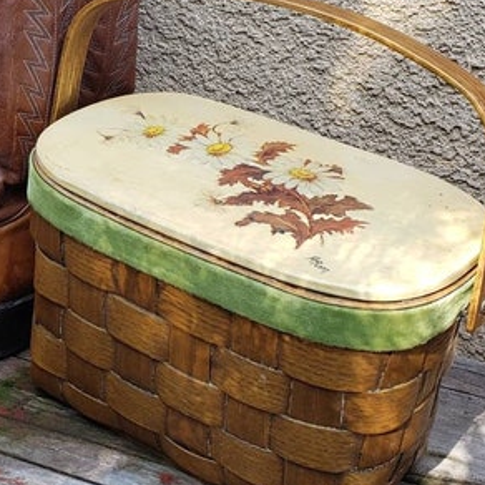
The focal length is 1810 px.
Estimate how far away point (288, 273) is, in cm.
98.7
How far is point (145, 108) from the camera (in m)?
1.172
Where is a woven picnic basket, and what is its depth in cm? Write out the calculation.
Position in the image: (258, 289)
Opposite edges: (53, 120), (427, 419)
Apparent size = sqrt((427 - 53)^2 + (419 - 120)^2) = 479 px
Physical size ≈ 27.6 cm
Depth = focal length * physical size / apparent size = 1810 * 27.6 / 479 = 104.3 cm
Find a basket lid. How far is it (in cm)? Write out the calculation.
Position in the image: (268, 198)
Opposite edges: (42, 135), (477, 254)
Apparent size = sqrt((477 - 42)^2 + (254 - 135)^2) = 451 px
Physical size ≈ 26.5 cm
Depth = focal length * physical size / apparent size = 1810 * 26.5 / 451 = 106.4 cm
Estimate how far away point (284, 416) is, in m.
1.019
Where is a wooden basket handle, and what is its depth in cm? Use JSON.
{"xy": [361, 27], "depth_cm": 104.1}
